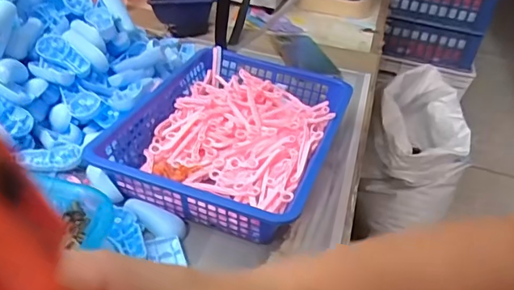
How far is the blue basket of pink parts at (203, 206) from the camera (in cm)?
57.2
